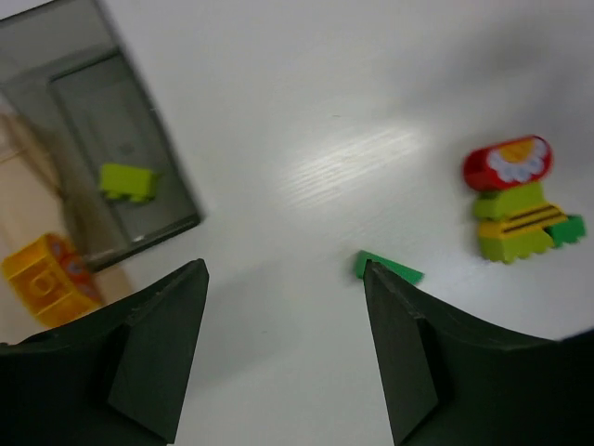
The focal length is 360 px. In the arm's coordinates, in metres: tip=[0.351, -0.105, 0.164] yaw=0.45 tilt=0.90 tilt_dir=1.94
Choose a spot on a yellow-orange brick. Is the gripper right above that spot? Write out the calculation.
Yellow-orange brick: at (41, 279)
Spot straight below the gripper: (273, 251)
Offset right in the picture ~ -0.157 m
Offset up in the picture ~ -0.015 m
Picture right, in the arm's axes = (cos(yaw), sin(yaw)) = (cos(0.45), sin(0.45)) = (0.900, 0.435)
Picture up, in the arm's axes = (-sin(yaw), cos(yaw)) = (-0.435, 0.900)
Move = offset right * picture right + offset up * picture up = -0.157 * (0.900, 0.435) + (-0.015) * (-0.435, 0.900) = (-0.135, -0.082) m
Target = tip + move = (0.351, -0.105) + (-0.135, -0.082) = (0.216, -0.187) m
Length of the move = sqrt((-0.135)**2 + (-0.082)**2) = 0.158 m
Lined up (within 0.02 m)? 0.158 >= 0.02, so no
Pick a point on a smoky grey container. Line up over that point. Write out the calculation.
Smoky grey container: at (83, 102)
Spot straight below the gripper: (273, 251)
Offset right in the picture ~ -0.147 m
Offset up in the picture ~ 0.118 m
Picture right, in the arm's axes = (cos(yaw), sin(yaw)) = (cos(0.45), sin(0.45)) = (0.900, 0.435)
Picture up, in the arm's axes = (-sin(yaw), cos(yaw)) = (-0.435, 0.900)
Move = offset right * picture right + offset up * picture up = -0.147 * (0.900, 0.435) + 0.118 * (-0.435, 0.900) = (-0.184, 0.042) m
Target = tip + move = (0.351, -0.105) + (-0.184, 0.042) = (0.167, -0.063) m
Length of the move = sqrt((-0.184)**2 + 0.042**2) = 0.189 m
Lined up to begin with (within 0.02 m)? 0.189 >= 0.02, so no
